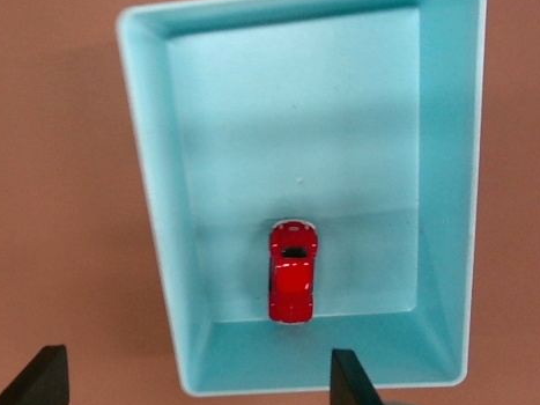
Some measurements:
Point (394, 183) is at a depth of 0.435 metres.
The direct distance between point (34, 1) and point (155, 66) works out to 0.136 metres.
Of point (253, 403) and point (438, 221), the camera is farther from point (253, 403).
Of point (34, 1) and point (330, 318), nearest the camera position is point (34, 1).
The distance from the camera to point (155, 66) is 0.364 metres.
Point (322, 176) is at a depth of 0.433 metres.
